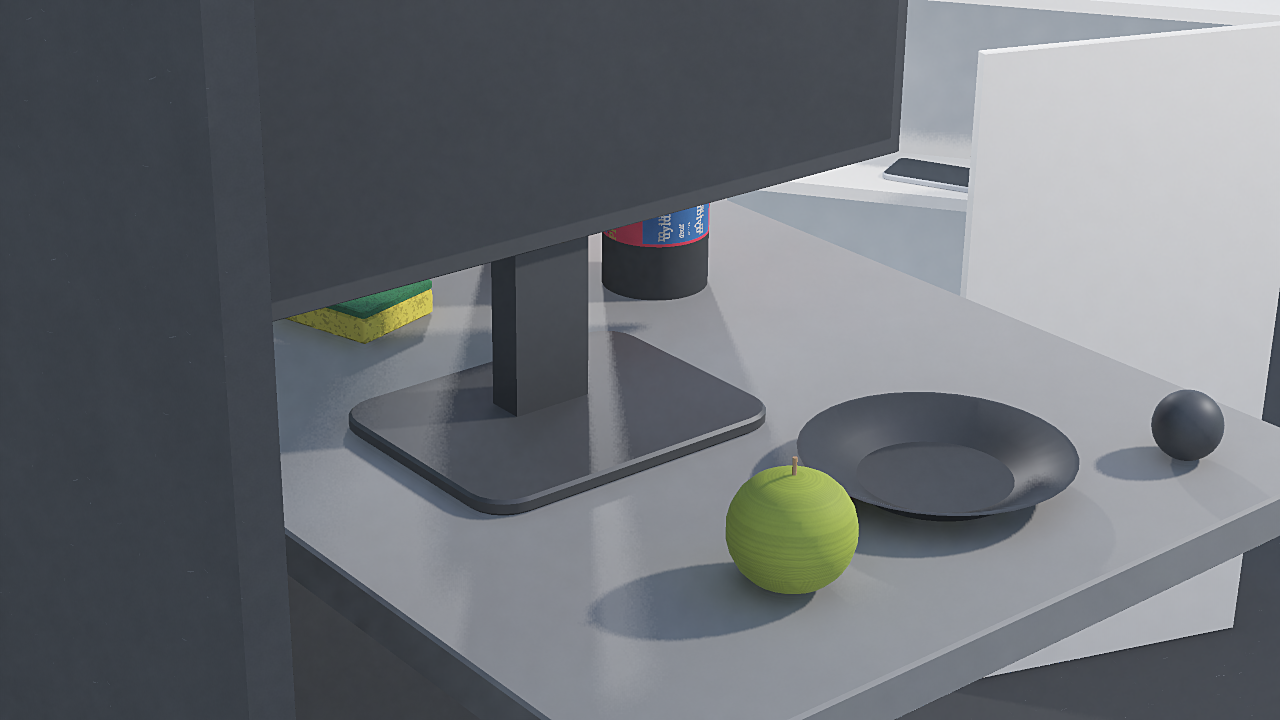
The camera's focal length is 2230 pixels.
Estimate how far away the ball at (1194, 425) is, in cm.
128.3
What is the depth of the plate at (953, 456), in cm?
128.6
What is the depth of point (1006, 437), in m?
1.345
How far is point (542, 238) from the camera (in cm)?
131.9
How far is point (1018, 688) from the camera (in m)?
2.810
